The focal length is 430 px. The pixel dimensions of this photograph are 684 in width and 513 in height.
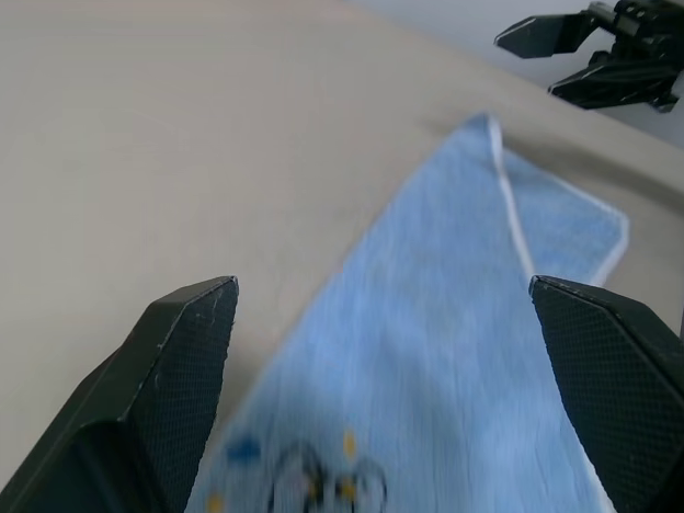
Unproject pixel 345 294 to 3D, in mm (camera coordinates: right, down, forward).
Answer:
(2, 17, 200)

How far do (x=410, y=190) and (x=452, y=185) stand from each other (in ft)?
0.135

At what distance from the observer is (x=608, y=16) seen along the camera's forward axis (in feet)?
0.950

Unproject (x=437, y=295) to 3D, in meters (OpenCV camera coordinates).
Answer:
(0.049, 0.020, 0.221)

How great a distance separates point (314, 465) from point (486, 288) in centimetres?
13.9

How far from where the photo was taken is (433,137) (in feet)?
1.269

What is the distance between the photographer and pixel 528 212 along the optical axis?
0.320 metres

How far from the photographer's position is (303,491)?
0.445 ft

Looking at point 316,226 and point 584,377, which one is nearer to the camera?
point 584,377

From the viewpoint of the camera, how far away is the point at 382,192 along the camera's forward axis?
29.1 cm

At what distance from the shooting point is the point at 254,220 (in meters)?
0.235

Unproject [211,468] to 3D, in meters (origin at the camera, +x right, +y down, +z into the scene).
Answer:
(-0.041, 0.066, 0.133)

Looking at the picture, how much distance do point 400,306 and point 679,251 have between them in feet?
0.896

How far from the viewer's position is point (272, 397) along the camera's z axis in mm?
156

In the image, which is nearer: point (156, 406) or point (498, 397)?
point (156, 406)

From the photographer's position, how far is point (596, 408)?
0.076 m

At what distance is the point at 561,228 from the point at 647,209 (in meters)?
0.131

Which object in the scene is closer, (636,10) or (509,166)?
(636,10)

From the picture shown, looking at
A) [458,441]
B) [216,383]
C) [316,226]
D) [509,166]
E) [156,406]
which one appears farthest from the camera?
[509,166]

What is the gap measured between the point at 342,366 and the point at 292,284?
0.165ft

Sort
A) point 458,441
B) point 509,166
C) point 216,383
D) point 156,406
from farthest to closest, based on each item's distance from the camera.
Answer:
point 509,166
point 458,441
point 216,383
point 156,406

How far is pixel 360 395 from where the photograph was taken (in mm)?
166

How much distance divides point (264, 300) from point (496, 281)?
13.2 cm
